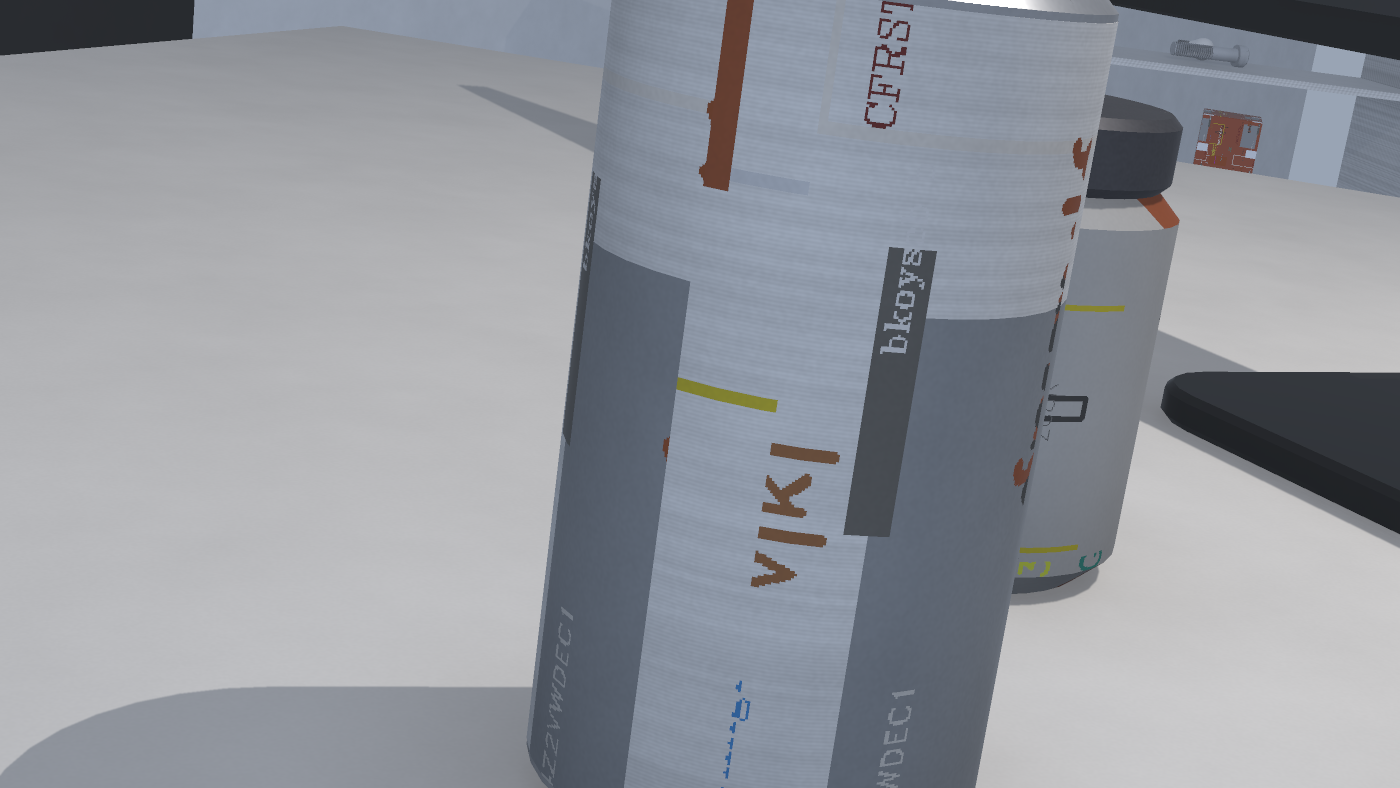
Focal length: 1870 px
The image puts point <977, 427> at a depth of 236 millimeters.
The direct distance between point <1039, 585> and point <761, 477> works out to 153 millimeters.
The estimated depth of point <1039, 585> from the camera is 370 millimeters.
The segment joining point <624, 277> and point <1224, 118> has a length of 1997 millimeters.
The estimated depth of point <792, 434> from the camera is 230 millimeters.
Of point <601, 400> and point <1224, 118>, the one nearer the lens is point <601, 400>.
